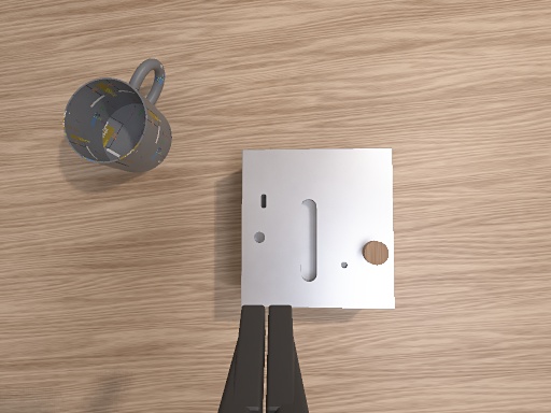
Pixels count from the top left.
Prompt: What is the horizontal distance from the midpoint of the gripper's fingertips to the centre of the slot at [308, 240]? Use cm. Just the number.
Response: 2.4

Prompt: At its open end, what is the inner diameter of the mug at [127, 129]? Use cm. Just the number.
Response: 7.3

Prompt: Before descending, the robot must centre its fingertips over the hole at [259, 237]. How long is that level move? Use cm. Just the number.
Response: 3.1

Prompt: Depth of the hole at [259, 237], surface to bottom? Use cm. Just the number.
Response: 1.3

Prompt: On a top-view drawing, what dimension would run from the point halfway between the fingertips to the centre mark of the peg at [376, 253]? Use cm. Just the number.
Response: 6.9

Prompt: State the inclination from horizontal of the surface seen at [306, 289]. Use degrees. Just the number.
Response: 0

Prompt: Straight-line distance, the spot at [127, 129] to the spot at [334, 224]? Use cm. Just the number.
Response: 23.6

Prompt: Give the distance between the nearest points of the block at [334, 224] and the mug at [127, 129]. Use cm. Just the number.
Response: 8.6

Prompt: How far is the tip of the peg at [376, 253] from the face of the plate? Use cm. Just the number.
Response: 1.1

